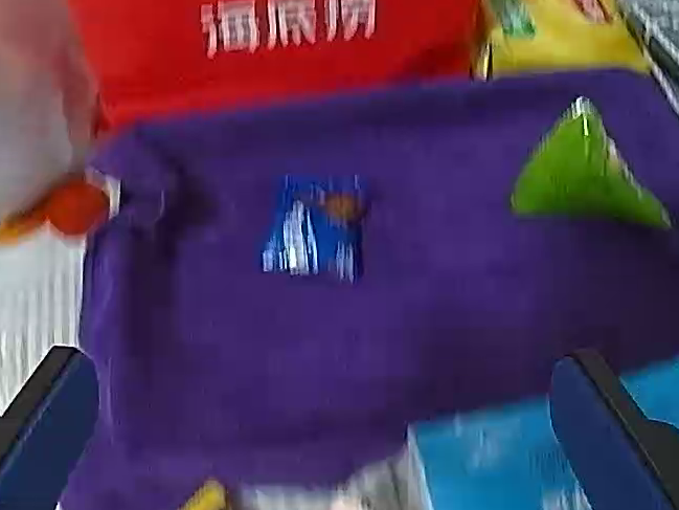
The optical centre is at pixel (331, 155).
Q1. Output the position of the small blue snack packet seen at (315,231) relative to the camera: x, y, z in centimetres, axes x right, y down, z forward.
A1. (-0.4, 2.6, 33.2)

